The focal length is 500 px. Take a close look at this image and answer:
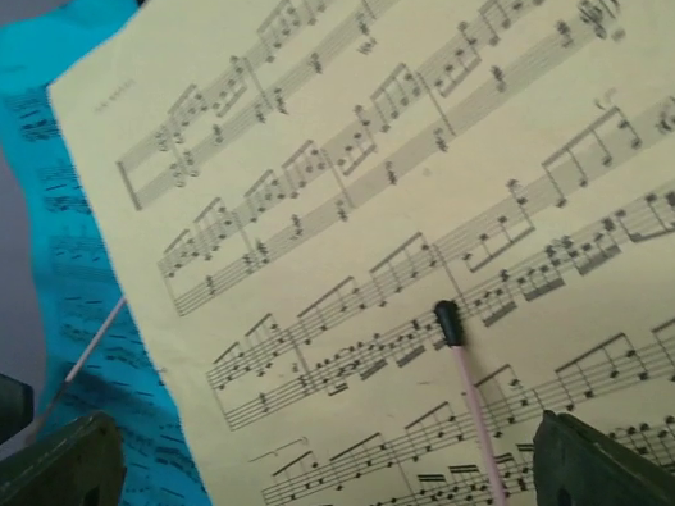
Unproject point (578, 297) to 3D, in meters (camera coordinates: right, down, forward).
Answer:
(0.060, 0.011, 0.125)

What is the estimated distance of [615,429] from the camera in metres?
0.121

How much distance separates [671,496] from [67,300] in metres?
0.304

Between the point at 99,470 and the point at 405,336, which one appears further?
the point at 405,336

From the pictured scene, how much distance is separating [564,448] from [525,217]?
0.205 ft

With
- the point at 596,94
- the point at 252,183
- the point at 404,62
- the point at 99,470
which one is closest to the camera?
the point at 99,470

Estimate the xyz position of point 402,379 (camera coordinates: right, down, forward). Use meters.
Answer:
(0.020, 0.039, 0.152)

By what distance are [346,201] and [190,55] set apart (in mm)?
90

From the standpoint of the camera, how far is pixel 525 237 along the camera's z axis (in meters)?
0.132

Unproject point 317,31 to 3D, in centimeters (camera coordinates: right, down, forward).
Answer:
(-0.7, -7.3, 16.5)

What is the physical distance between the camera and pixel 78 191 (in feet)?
0.887

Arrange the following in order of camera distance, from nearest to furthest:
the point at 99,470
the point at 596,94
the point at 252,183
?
the point at 99,470
the point at 596,94
the point at 252,183

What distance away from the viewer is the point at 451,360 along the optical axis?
0.472 feet

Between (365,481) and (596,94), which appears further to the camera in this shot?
(365,481)

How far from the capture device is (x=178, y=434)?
8.81 inches

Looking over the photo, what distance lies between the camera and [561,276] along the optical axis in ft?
0.417

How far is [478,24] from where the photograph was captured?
13.8cm

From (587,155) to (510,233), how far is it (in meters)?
0.026

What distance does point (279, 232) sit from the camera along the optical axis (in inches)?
6.90

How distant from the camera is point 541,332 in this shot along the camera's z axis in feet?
0.427

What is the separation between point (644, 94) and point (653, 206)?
1.03 inches

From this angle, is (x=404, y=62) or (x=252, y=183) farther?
(x=252, y=183)

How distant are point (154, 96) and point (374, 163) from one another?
10.4cm
